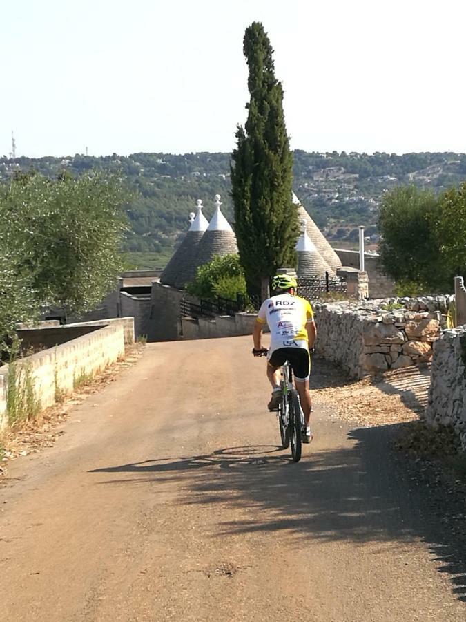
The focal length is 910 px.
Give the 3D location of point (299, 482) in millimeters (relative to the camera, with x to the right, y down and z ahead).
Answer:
(514, 1331, 7047)

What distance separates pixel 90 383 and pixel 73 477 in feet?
22.3

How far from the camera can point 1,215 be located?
56.6 feet

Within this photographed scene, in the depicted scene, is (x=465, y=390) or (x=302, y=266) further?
(x=302, y=266)

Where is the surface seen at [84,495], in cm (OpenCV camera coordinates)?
(-116, 145, 711)

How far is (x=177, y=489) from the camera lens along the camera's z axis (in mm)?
7066

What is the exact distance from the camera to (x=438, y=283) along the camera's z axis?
39.2 m

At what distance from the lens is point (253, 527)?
5.85 metres

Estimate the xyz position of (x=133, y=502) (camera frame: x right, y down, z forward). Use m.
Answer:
(-0.74, 1.42, 6.72)

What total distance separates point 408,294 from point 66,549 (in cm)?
2099

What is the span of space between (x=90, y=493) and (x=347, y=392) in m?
5.71

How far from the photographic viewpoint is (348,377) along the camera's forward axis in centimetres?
1372

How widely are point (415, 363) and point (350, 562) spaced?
8386mm

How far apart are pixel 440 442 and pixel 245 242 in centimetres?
2631

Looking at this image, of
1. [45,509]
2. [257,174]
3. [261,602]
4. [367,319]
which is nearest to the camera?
[261,602]

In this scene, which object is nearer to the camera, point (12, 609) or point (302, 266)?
point (12, 609)

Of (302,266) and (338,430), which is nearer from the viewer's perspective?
(338,430)

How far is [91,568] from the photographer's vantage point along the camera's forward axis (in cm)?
525

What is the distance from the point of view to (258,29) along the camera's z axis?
33875 mm

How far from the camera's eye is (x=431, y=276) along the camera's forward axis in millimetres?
39688

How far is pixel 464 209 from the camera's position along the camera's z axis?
35250 mm

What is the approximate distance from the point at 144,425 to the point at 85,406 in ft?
7.00

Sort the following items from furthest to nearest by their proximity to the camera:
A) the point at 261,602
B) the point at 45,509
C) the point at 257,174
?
the point at 257,174 → the point at 45,509 → the point at 261,602
